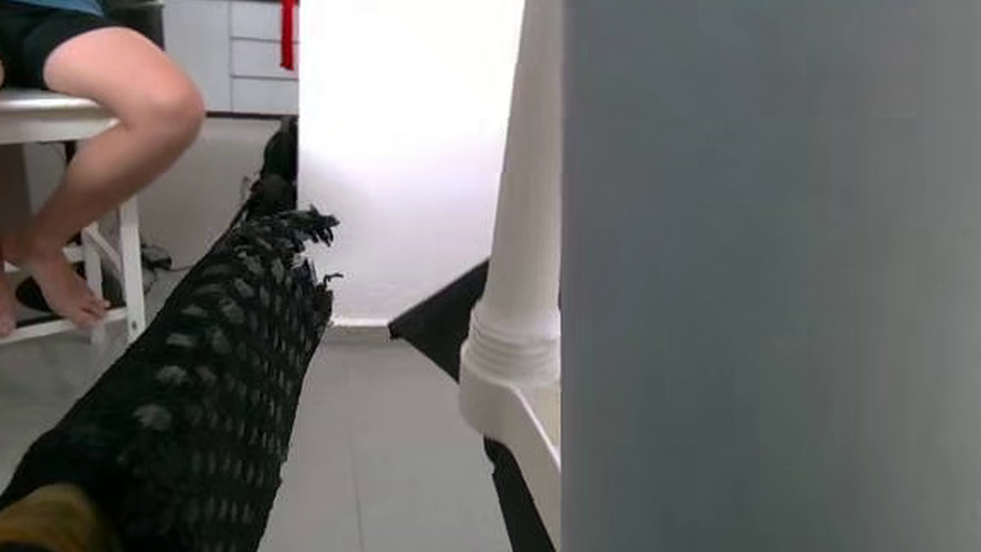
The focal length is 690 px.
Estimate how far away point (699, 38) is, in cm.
4.4
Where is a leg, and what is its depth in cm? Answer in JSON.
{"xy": [111, 67], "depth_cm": 108.8}
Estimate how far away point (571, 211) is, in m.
0.054
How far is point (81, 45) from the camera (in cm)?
110.5
